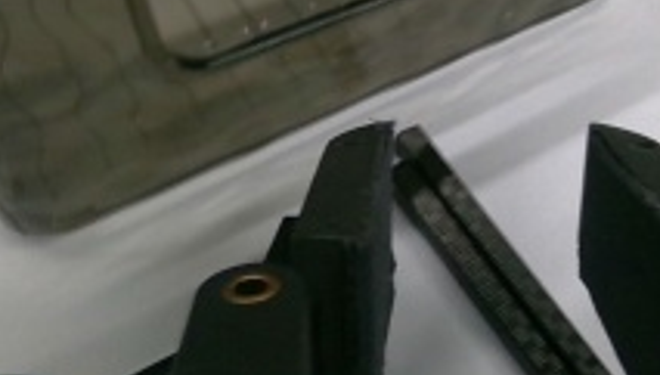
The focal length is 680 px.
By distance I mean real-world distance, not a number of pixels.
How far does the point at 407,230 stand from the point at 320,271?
65mm

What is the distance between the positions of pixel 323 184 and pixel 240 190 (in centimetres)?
6.0

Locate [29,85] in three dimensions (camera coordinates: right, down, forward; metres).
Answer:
(-0.042, -0.015, 0.102)

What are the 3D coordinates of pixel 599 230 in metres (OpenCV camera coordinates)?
(0.036, 0.006, 0.087)

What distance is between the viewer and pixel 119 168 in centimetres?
12.7

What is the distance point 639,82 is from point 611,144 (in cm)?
8.0

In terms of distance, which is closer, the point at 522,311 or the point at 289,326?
the point at 289,326

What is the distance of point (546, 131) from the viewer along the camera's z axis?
0.485 ft

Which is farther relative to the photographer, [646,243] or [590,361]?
[590,361]

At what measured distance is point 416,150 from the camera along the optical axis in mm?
142

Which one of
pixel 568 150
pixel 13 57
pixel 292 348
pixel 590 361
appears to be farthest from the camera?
pixel 568 150

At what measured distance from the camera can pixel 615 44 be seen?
0.16m

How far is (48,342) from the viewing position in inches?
5.12

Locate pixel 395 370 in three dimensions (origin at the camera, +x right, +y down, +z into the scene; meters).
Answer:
(0.012, 0.033, 0.125)

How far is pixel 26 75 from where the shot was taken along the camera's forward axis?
3.95 inches

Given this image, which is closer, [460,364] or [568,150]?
[460,364]

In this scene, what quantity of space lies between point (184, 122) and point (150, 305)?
35mm

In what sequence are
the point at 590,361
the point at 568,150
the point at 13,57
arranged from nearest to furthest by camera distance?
the point at 13,57 < the point at 590,361 < the point at 568,150

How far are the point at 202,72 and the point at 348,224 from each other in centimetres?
5.2

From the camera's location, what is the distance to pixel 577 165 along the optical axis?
143 millimetres

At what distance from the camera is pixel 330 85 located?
5.43 inches

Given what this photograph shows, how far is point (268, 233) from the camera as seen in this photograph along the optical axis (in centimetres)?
13.8

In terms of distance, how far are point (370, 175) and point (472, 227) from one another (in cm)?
5.4
